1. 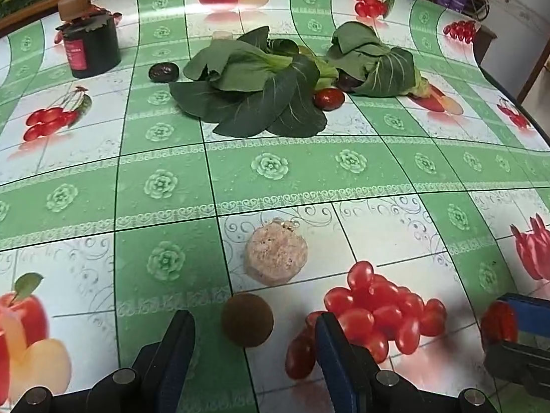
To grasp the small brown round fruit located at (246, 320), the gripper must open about 2.6 centimetres.
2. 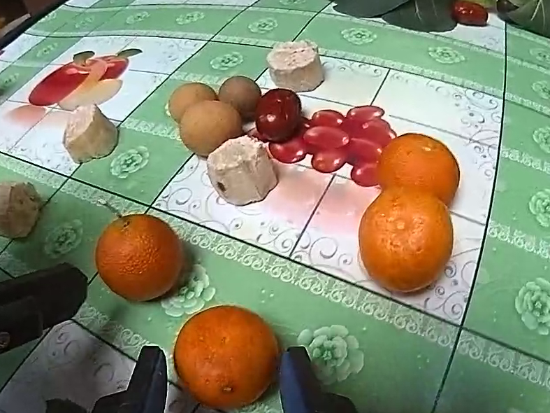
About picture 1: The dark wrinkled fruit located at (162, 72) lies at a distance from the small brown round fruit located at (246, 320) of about 21.9 centimetres.
